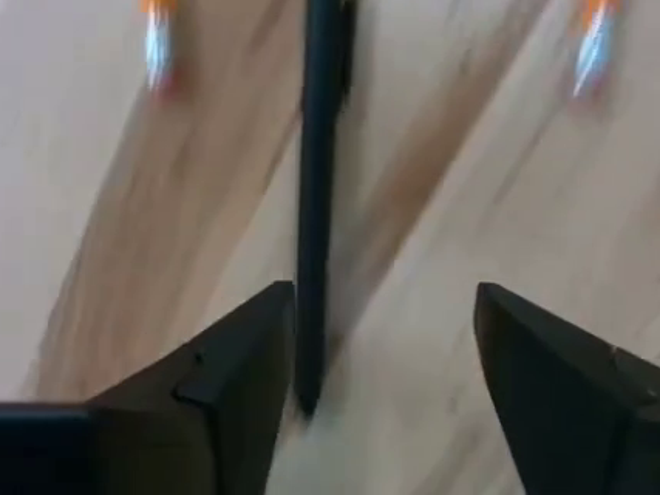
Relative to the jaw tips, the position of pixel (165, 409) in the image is lower.
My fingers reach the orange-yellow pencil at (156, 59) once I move 64 mm to the left, 50 mm up and 49 mm forward.
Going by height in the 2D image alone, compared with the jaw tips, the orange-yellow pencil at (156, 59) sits higher.
